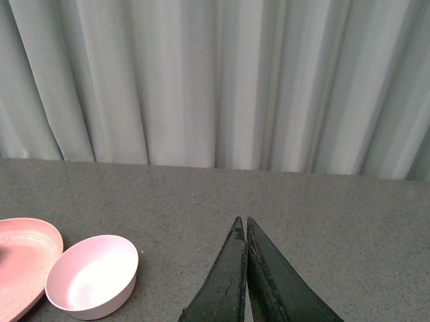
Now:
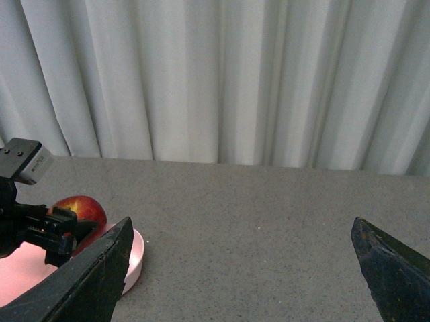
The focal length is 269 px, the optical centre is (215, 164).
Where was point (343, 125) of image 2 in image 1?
[343, 128]
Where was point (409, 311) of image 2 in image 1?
on the gripper
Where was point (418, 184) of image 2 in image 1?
[418, 189]
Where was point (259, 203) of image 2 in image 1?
[257, 210]
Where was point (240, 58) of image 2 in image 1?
[237, 61]
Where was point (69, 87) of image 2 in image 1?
[61, 90]
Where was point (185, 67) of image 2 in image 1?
[180, 70]
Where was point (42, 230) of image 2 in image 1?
moved
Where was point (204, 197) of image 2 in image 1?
[201, 204]
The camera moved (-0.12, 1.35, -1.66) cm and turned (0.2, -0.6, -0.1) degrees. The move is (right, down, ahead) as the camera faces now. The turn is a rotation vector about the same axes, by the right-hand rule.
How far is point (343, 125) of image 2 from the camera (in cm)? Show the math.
Same point in image 1: (343, 128)
Lens distortion: small
With the camera's turn undone = (343, 128) rotated by (-0.2, 0.6, 0.1) degrees = (346, 129)
Parallax in y = 129 − 125 = 4 px, too small to triangulate
Estimated depth ≈ 66.2 cm
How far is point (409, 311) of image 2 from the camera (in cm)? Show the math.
Same point in image 1: it moves with the camera, so can't triangulate
Estimated depth ≈ 7.4 cm
